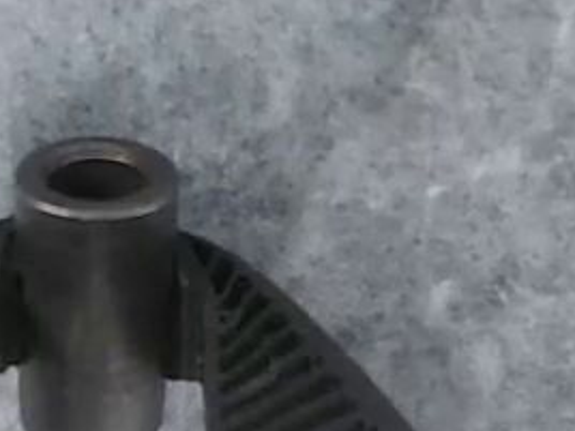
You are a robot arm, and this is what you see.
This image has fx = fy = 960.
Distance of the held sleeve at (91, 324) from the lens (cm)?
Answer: 10.8 cm.
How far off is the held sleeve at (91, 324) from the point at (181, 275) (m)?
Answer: 0.012 m.
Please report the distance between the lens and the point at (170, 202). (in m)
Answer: 0.108 m.
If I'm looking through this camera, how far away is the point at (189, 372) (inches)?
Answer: 4.5 in.
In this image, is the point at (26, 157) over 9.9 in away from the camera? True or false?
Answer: False.
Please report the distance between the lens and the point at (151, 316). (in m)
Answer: 0.112 m.
